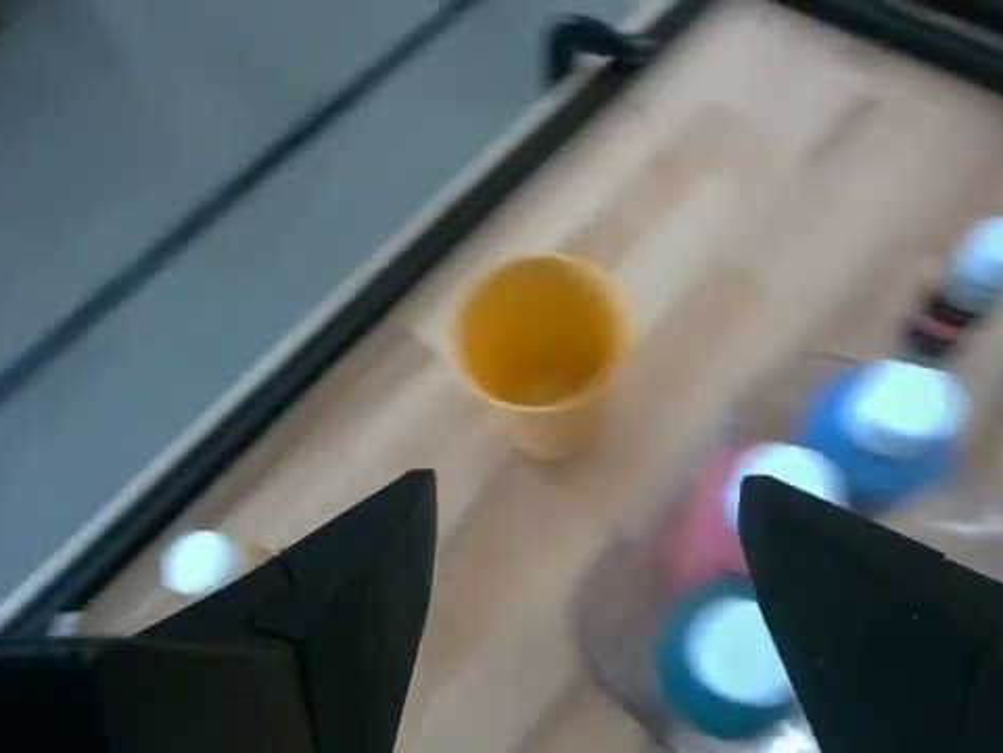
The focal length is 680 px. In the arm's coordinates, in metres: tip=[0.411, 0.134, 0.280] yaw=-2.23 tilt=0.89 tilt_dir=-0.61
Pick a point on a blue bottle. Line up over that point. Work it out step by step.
Blue bottle: at (887, 415)
Spot straight below the gripper: (581, 692)
Error right in the image ≈ 0.097 m
Error up in the image ≈ 0.060 m
Image right, in the arm's axes = (cos(yaw), sin(yaw)) = (cos(-2.23), sin(-2.23)) = (-0.612, -0.790)
Image up, in the arm's axes = (-sin(yaw), cos(yaw)) = (0.790, -0.612)
Move = error right × image right + error up × image up = 0.097 × (-0.612, -0.790) + 0.060 × (0.790, -0.612) = (-0.012, -0.113) m
New position = tip + move = (0.411, 0.134) + (-0.012, -0.113) = (0.399, 0.021) m
Length of the move = √((-0.012)² + (-0.113)²) = 0.114 m
Lined up before moving (within 0.02 m)? 0.114 ≥ 0.02, so no
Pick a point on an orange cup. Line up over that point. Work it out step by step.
Orange cup: at (544, 337)
Spot straight below the gripper: (581, 692)
Error right in the image ≈ -0.013 m
Error up in the image ≈ 0.166 m
Image right, in the arm's axes = (cos(yaw), sin(yaw)) = (cos(-2.23), sin(-2.23)) = (-0.612, -0.790)
Image up, in the arm's axes = (-sin(yaw), cos(yaw)) = (0.790, -0.612)
Move = error right × image right + error up × image up = -0.013 × (-0.612, -0.790) + 0.166 × (0.790, -0.612) = (0.139, -0.091) m
New position = tip + move = (0.411, 0.134) + (0.139, -0.091) = (0.550, 0.043) m
Length of the move = √(0.139² + (-0.091)²) = 0.166 m
Lined up before moving (within 0.02 m)? 0.166 ≥ 0.02, so no
